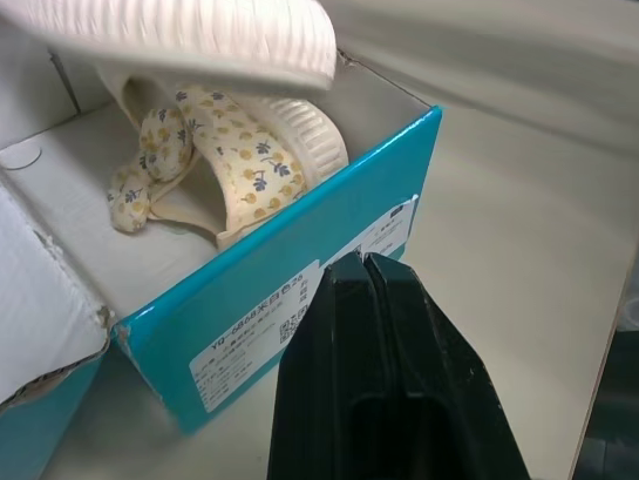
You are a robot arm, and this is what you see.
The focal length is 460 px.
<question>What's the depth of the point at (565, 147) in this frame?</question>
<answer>11.2 in</answer>
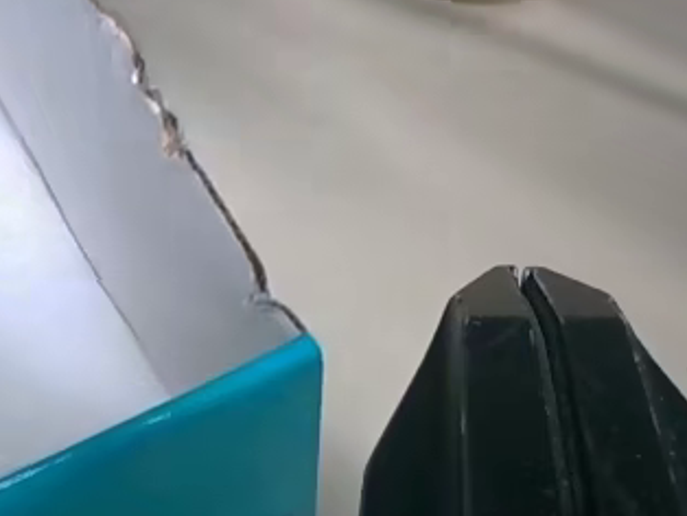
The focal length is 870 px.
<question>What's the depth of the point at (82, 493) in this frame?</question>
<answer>4.0 in</answer>
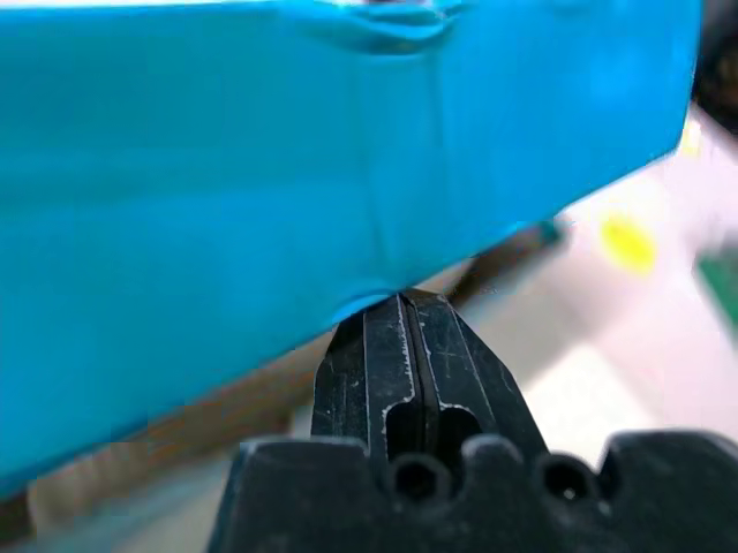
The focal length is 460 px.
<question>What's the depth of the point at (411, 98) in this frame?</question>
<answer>3.2 in</answer>
